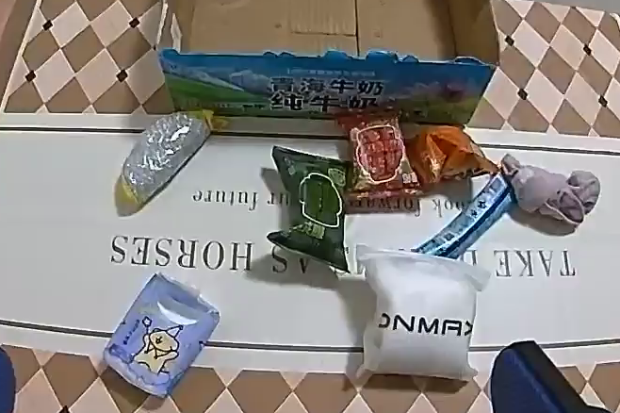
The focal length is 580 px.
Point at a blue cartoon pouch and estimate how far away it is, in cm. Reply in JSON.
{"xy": [161, 334], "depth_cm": 44.3}
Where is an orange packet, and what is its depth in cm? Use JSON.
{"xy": [448, 156], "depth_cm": 49.5}
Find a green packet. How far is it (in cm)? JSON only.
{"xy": [312, 205], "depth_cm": 47.6}
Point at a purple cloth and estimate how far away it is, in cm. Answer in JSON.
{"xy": [555, 190], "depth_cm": 48.2}
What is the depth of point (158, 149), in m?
0.519
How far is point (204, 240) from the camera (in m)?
0.510
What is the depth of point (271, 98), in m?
0.535
